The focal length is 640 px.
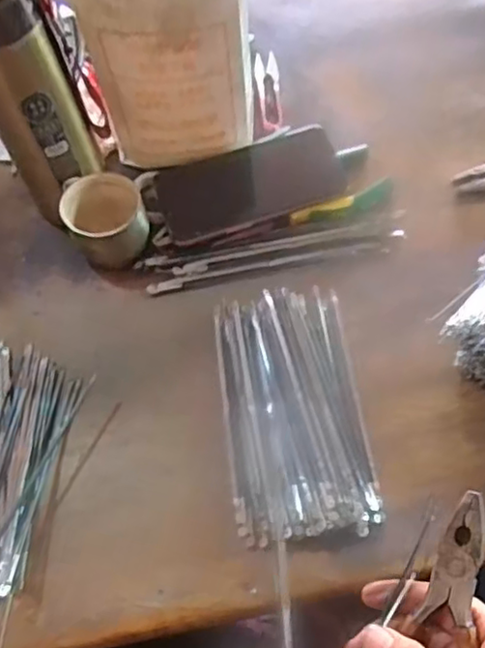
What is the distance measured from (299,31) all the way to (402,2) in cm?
11.0

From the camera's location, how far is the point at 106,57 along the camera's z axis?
52.8cm

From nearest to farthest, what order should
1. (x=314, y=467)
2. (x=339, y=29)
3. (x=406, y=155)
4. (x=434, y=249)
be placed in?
(x=314, y=467) → (x=434, y=249) → (x=406, y=155) → (x=339, y=29)

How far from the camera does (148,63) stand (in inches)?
20.90

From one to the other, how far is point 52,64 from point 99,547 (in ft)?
1.108

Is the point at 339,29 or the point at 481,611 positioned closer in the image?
the point at 481,611

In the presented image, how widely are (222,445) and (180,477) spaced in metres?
0.040

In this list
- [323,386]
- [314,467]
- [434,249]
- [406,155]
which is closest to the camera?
[314,467]

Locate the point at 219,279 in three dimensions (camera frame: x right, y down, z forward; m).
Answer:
(-0.017, -0.032, 0.549)

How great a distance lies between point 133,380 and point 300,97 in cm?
32.4

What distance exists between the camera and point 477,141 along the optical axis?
1.986ft

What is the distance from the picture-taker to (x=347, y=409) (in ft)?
1.519

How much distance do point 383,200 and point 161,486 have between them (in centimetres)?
30.8

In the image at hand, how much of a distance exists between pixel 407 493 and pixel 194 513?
0.504 ft

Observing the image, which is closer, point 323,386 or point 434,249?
point 323,386

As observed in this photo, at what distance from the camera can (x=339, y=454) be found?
0.437 metres

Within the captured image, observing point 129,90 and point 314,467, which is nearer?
point 314,467

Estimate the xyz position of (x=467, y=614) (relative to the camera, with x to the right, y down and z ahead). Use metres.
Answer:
(0.111, 0.143, 0.287)

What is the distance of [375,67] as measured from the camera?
2.209 feet

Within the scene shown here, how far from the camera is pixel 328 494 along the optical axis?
41.6cm

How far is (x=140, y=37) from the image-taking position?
0.514 m

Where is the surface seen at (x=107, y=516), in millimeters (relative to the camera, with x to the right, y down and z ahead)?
(-99, 142, 457)

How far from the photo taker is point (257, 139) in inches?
24.46
